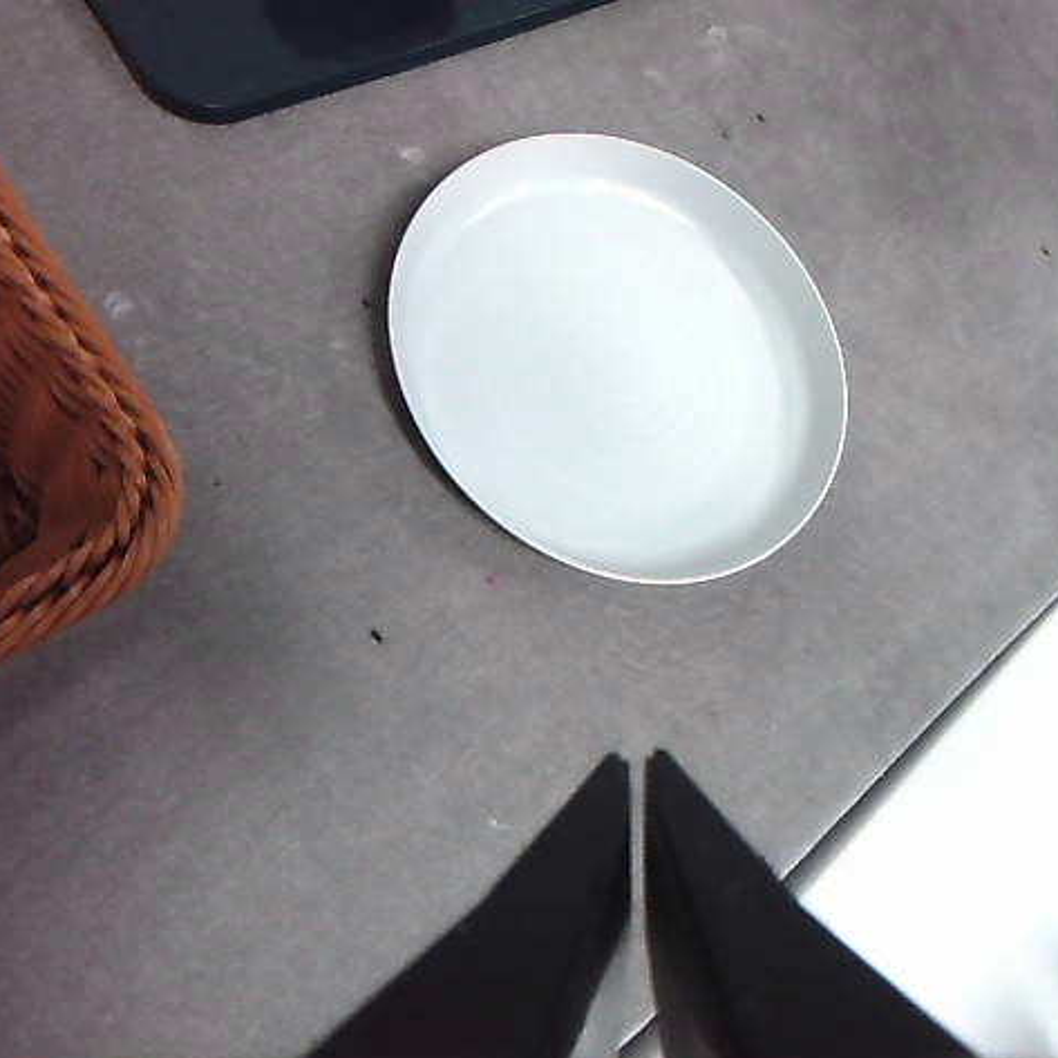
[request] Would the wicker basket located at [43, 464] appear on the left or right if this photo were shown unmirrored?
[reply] left
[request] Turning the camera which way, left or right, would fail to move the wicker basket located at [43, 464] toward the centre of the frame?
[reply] right
